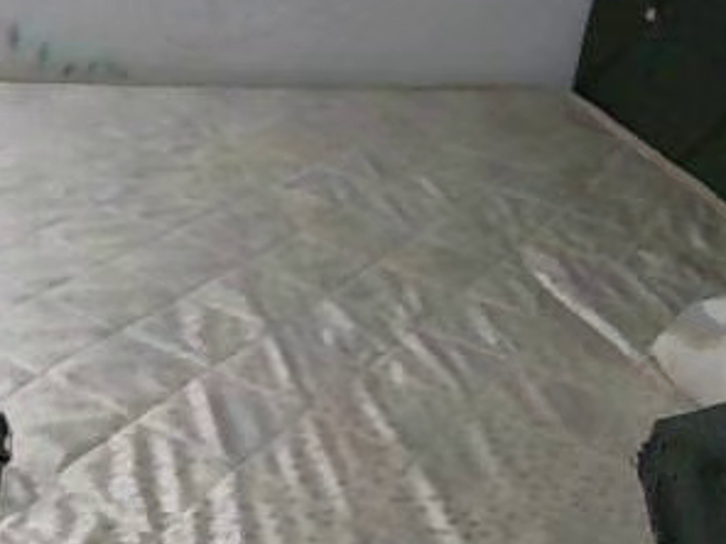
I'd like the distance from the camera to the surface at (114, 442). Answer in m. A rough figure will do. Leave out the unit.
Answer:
0.72
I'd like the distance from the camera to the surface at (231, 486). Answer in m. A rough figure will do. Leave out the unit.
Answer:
0.70
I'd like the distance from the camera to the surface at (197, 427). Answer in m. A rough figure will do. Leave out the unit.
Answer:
0.75
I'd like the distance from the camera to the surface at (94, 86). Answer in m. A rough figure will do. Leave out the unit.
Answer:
1.40
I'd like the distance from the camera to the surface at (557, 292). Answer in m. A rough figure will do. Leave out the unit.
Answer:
1.05
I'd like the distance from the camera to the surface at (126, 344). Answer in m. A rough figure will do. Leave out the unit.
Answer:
0.84
